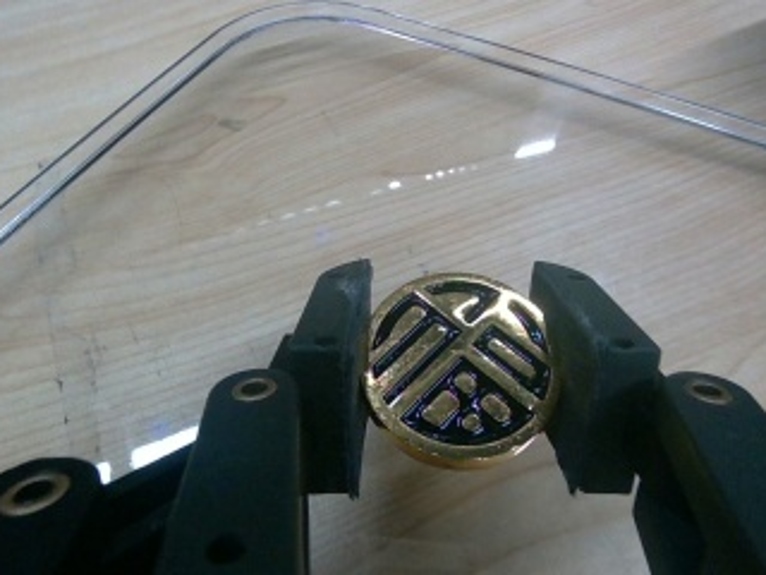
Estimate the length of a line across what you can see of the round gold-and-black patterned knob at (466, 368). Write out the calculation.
True size ≈ 3.0 cm
Edges: (368, 388), (546, 353)
Size in the image = √((546 − 368)² + (388 − 353)²) = 181 px
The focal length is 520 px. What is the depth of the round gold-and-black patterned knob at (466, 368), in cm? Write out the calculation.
Depth = focal length × true size / size in the image = 520 × 3.0 / 181 = 8.6 cm
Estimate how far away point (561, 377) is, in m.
0.085
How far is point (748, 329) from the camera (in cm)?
13.5
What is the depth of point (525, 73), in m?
0.195
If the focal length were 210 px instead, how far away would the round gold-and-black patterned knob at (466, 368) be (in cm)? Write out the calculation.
Depth = focal length × true size / size in the image = 210 × 3.0 / 181 = 3.5 cm
